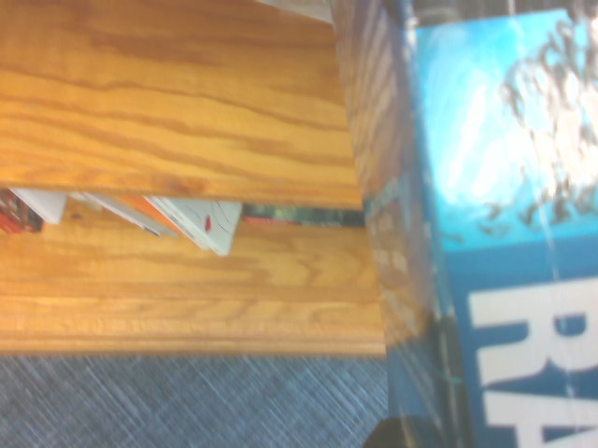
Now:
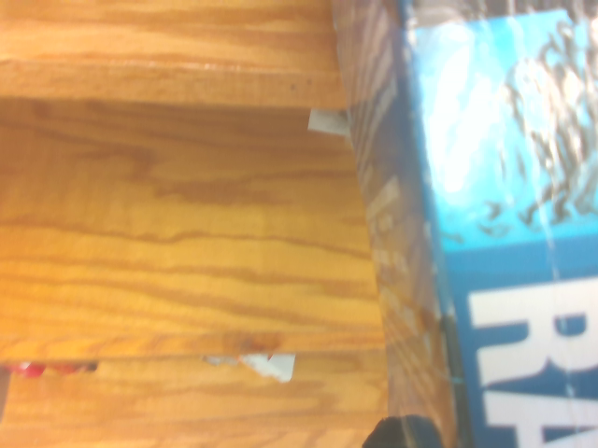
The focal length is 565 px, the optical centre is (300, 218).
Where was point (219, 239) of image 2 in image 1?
[152, 91]
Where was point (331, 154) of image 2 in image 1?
[266, 24]
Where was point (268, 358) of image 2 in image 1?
[206, 231]
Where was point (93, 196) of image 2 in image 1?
[32, 40]
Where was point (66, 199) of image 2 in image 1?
[5, 40]
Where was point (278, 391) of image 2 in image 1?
[215, 263]
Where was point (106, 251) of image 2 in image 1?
[42, 92]
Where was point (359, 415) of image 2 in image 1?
[288, 289]
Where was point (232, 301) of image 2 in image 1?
[160, 147]
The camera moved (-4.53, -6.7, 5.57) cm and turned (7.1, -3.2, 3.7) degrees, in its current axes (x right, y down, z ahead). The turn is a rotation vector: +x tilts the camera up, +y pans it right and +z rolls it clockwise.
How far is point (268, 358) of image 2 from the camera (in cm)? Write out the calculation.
Same point in image 1: (206, 231)
Lens distortion: small
Corrected for the turn = (206, 231) rotated by (-7.1, 3.2, -3.7) degrees = (241, 306)
Shift in y = 306 − 358 = -52 px
Pixels from centre = 306 − 218 = 88 px
Depth = (focal length × move down − pixels from centre × move ahead) ÷ shift = (565 × (-6.7) − 88 × 5.57) ÷ (-52) = (-3785.5 − 490.16) ÷ (-52) = -4275.66 ÷ (-52) = 82.2 cm
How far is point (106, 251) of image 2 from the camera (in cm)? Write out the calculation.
Same point in image 1: (42, 92)
Lens distortion: small
Corrected for the turn = (42, 92) rotated by (-7.1, 3.2, -3.7) degrees = (78, 181)
Shift in y = 181 − 251 = -70 px
Pixels from centre = 181 − 218 = -37 px
Depth = (focal length × move down − pixels from centre × move ahead) ÷ shift = (565 × (-6.7) − (-37) × 5.57) ÷ (-70) = (-3785.5 − (-206.09)) ÷ (-70) = -3579.41 ÷ (-70) = 51.1 cm
